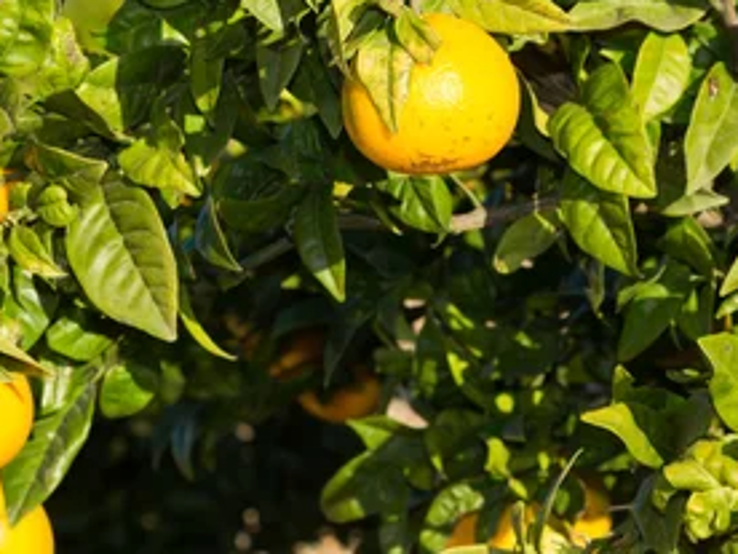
Does the orange at (442, 105) surpass 0.15 m in width?
Answer:
No.
How broad is the green leaf at (124, 258) (meters)? Roughly is fine. Leave out the unit.
Answer:
0.04
Measure the green leaf at (124, 258) to the orange at (442, 105), straight line. (in meters) Roughly is fine. Leave out the unit.
Answer:
0.17
